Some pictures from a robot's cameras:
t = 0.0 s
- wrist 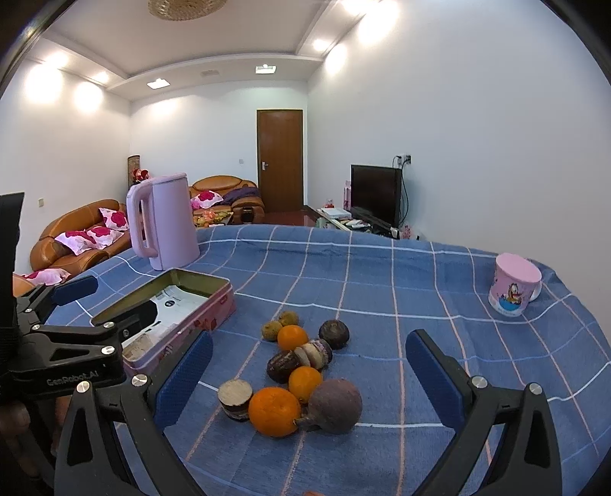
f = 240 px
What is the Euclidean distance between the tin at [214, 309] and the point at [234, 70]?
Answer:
Approx. 4361 millimetres
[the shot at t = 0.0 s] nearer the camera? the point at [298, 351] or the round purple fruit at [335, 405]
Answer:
The round purple fruit at [335, 405]
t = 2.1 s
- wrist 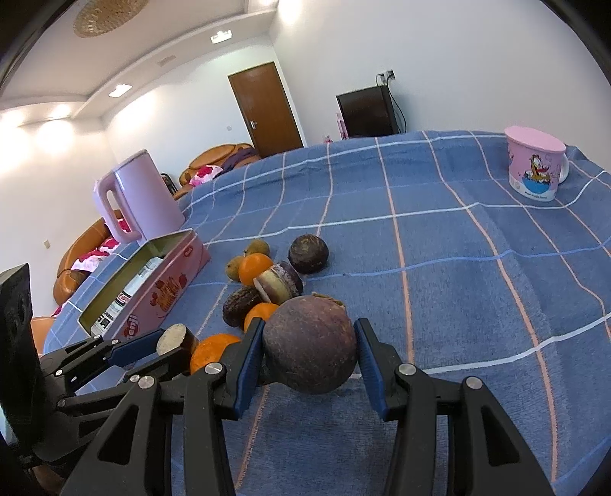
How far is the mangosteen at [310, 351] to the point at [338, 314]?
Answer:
Approx. 20 millimetres
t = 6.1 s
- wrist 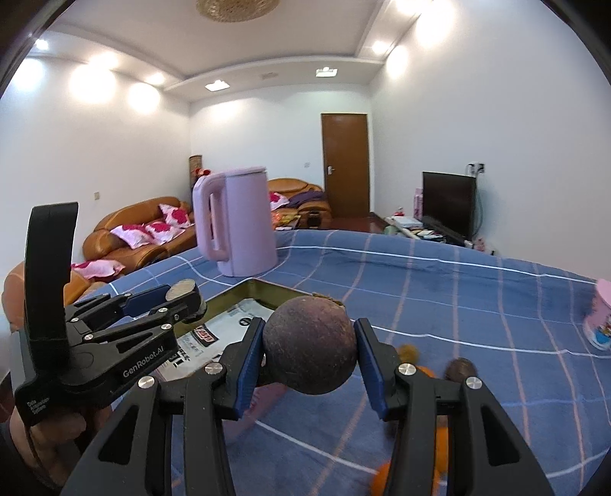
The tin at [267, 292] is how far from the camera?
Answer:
Approx. 342 millimetres
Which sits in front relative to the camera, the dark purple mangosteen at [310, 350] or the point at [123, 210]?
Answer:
The dark purple mangosteen at [310, 350]
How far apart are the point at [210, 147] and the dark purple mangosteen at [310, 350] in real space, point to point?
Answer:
Approx. 4803 millimetres
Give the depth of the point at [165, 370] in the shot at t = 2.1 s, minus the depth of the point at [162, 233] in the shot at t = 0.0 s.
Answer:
-331 millimetres
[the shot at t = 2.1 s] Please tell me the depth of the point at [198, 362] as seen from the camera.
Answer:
Approx. 124 millimetres
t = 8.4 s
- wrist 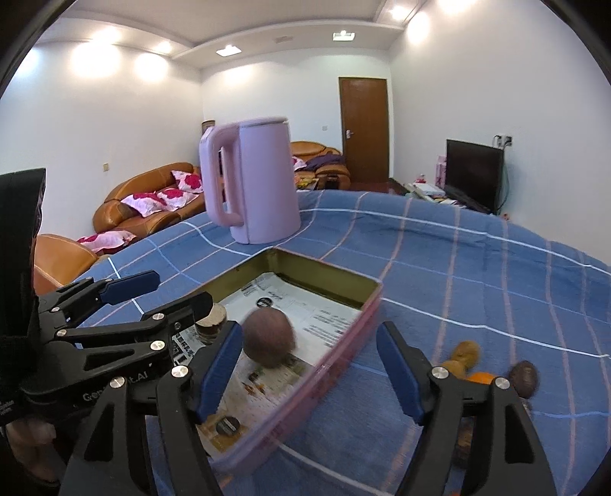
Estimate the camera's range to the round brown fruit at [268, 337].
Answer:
Approx. 171 millimetres
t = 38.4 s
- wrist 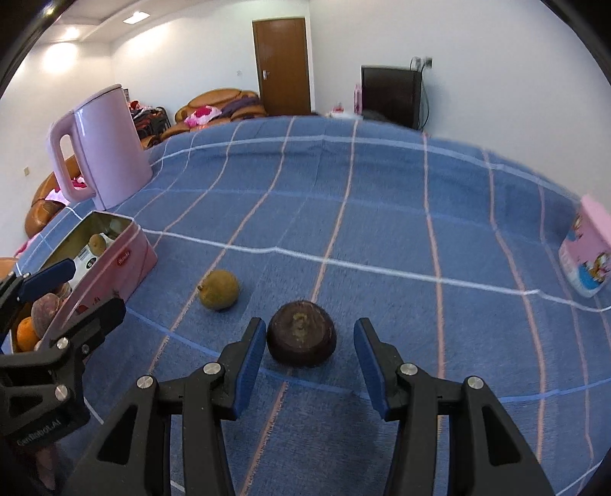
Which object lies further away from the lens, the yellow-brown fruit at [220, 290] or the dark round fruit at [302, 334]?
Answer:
The yellow-brown fruit
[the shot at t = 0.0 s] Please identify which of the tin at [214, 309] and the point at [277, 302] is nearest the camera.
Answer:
The tin at [214, 309]
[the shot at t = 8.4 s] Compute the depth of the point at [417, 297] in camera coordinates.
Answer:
Approx. 250 millimetres
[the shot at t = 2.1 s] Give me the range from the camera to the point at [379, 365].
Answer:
Approx. 76 millimetres
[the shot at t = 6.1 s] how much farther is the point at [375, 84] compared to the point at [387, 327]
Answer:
Approx. 2808 millimetres
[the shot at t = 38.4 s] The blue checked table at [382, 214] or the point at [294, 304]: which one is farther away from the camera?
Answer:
The blue checked table at [382, 214]
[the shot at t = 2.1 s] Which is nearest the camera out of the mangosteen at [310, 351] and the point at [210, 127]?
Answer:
The mangosteen at [310, 351]
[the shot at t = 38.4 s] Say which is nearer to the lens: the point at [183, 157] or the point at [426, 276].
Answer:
The point at [426, 276]
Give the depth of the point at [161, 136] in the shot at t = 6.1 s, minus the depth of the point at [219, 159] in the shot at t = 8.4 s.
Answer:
2649 millimetres
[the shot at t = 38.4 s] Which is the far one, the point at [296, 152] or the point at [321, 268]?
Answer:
The point at [296, 152]
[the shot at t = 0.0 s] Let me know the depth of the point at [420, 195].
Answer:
Approx. 1490 millimetres
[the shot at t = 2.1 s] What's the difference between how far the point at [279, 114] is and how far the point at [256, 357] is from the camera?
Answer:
Approx. 3581 millimetres
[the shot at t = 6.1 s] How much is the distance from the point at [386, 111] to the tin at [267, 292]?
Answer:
Approx. 3694 millimetres
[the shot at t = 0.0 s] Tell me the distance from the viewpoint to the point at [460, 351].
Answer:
Approx. 242 millimetres
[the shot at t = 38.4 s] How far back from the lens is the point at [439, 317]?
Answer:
Approx. 137 millimetres
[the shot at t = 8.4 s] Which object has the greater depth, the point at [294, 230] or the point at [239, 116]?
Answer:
The point at [239, 116]
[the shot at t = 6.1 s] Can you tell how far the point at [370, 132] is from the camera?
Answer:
Approx. 3838 millimetres
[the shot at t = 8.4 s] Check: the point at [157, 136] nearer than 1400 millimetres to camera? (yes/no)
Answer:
No
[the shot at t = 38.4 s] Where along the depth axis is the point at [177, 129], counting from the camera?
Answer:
Approx. 2489 millimetres
